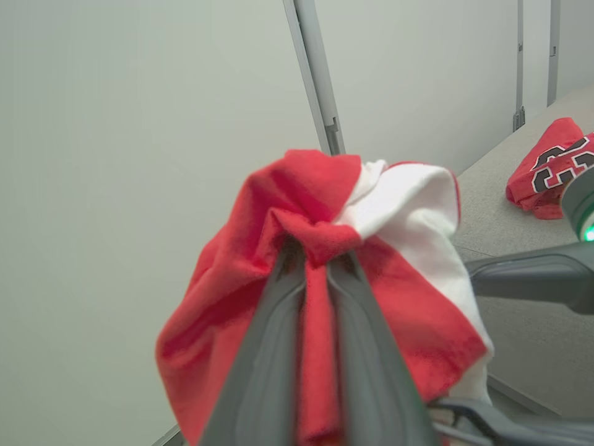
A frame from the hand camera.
How far into the scene is the point at x=84, y=420, counting from the camera (centimeters)? Digits only.
Answer:
53.7
Of the point at x=177, y=54 and the cloth at x=300, y=204, which sits deeper in the scene?
Answer:
point at x=177, y=54
Tell me if the point at x=110, y=189 is beyond 30 cm from the camera. Yes or no?
Answer:
yes
Work out how far the point at x=49, y=137 is from the camera's viewpoint. Measure in centimeters. Digits only.
Answer:
42.8
Which is closer: the point at x=54, y=404, the point at x=250, y=253?
Answer:
point at x=250, y=253
Estimate how far from the lens the point at x=384, y=235 is. Measure in centimeters. Digits only.
Answer:
8.9
